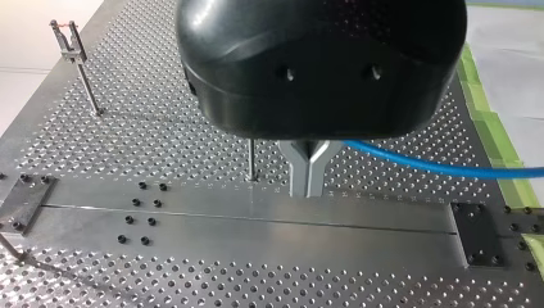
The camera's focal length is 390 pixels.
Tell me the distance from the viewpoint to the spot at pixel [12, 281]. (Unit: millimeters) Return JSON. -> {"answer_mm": 471}
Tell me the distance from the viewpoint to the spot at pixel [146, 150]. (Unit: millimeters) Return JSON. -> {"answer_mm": 623}
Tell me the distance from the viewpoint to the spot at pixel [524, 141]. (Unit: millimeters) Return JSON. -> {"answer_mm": 660}
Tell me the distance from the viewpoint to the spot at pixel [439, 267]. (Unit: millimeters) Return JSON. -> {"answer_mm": 499}
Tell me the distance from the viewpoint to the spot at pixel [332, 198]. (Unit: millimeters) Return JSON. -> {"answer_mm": 569}
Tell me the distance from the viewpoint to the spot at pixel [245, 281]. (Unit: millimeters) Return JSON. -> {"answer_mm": 479}
